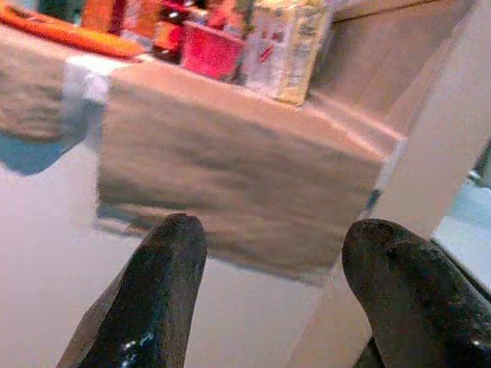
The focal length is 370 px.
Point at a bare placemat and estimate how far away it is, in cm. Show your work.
Location: (277, 183)
Opposite edges: (103, 133), (359, 212)
Span in pixels = √((359 − 103)² + (212 − 133)²) = 268 px
Physical span ≈ 31.0 cm
Depth = focal length × physical span ÷ span in pixels = 370 × 31.0 ÷ 268 = 42.8 cm
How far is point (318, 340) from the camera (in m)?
0.554
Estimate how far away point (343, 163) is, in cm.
43.0
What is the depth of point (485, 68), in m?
0.398
